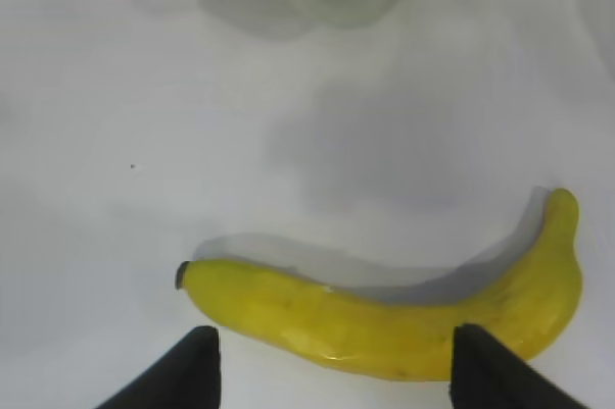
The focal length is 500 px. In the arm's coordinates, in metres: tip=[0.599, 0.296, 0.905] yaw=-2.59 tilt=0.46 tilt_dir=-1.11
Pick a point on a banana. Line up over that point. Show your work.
Banana: at (388, 326)
Spot straight below the gripper: (322, 321)
Gap right in the image ≈ 0.028 m
Gap up in the image ≈ -0.002 m
Image right, in the arm's axes = (cos(yaw), sin(yaw)) = (cos(-2.59), sin(-2.59)) = (-0.852, -0.524)
Image up, in the arm's axes = (-sin(yaw), cos(yaw)) = (0.524, -0.852)
Move = gap right × image right + gap up × image up = 0.028 × (-0.852, -0.524) + (-0.002) × (0.524, -0.852) = (-0.025, -0.013) m
Goal = tip + move = (0.599, 0.296) + (-0.025, -0.013) = (0.574, 0.283) m
Length of the move = √((-0.025)² + (-0.013)²) = 0.028 m
Lined up before moving (within 0.02 m)? 0.028 ≥ 0.02, so no
